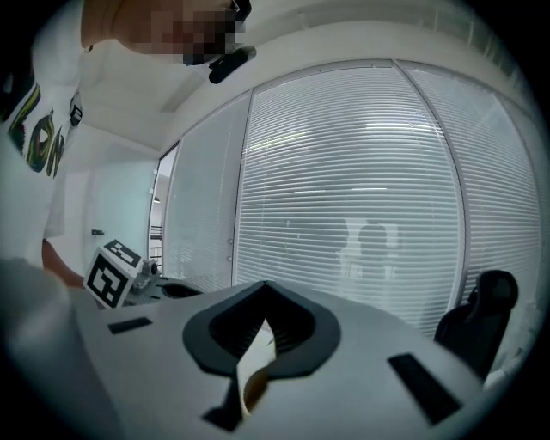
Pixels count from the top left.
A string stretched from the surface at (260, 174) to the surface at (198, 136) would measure one hundred centimetres.
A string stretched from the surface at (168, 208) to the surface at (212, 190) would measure eighty-two centimetres.
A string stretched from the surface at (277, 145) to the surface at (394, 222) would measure sixty-five centimetres.
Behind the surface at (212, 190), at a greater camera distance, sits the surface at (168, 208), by thirty-six centimetres.
